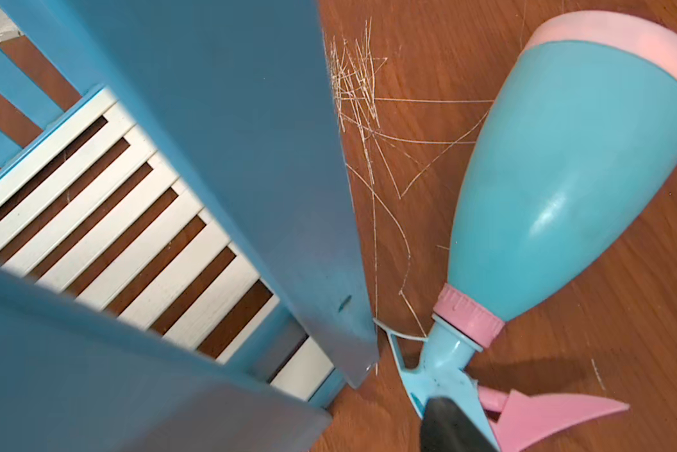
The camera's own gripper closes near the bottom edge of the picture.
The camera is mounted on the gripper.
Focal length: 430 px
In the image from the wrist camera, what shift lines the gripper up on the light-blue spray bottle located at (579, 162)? 122 mm to the right, 11 mm up.
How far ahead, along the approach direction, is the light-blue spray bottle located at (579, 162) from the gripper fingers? 108 mm.
